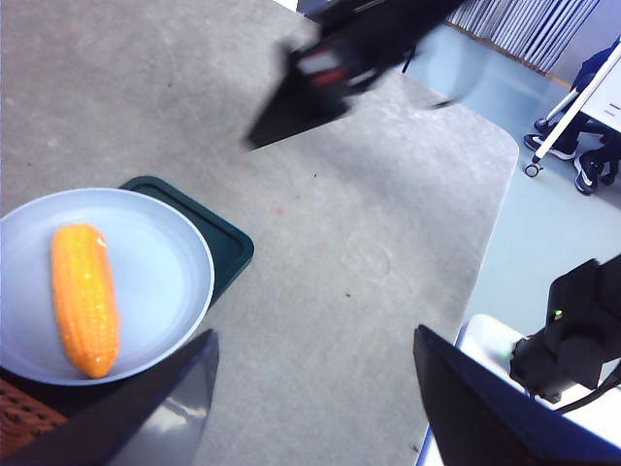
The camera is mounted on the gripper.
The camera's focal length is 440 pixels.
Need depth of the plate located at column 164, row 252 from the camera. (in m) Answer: 0.458 metres
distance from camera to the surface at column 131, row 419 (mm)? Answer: 78 millimetres
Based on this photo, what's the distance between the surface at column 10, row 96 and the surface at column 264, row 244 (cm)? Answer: 36.3 centimetres
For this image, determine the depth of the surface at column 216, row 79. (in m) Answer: 0.682 metres
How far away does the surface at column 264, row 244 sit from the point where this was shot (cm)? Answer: 50.9 centimetres
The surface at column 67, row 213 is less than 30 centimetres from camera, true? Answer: nope
